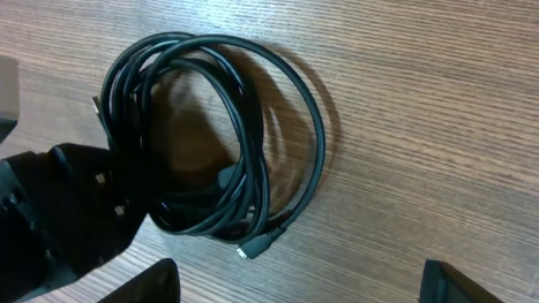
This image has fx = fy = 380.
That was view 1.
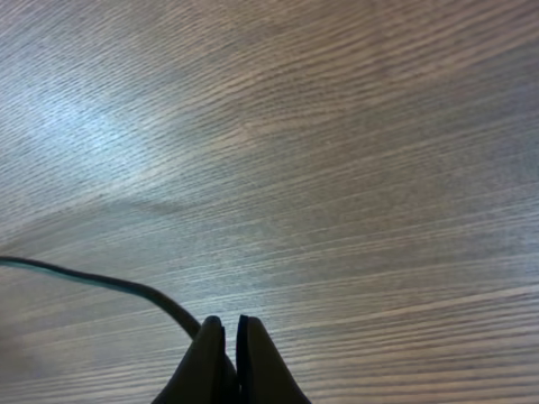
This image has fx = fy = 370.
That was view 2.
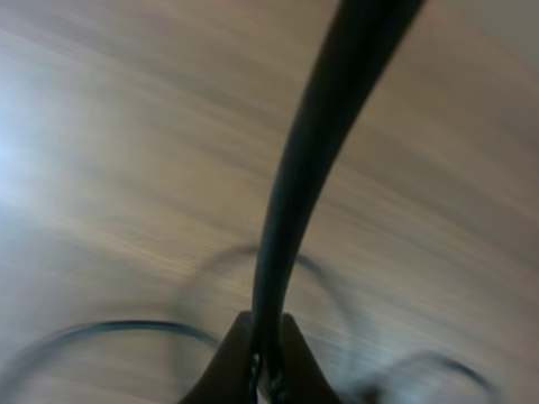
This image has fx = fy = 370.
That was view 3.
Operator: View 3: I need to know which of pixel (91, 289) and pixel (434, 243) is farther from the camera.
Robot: Looks like pixel (434, 243).
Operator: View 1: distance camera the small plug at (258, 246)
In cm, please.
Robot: Maybe 25.5cm.
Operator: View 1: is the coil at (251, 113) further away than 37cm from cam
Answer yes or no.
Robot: No
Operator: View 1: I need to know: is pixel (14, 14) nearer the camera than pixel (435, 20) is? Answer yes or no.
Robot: No
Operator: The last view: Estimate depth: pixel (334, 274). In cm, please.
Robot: It's 30.7cm away.
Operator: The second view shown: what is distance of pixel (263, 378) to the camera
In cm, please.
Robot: The camera is 6.2cm from pixel (263, 378).
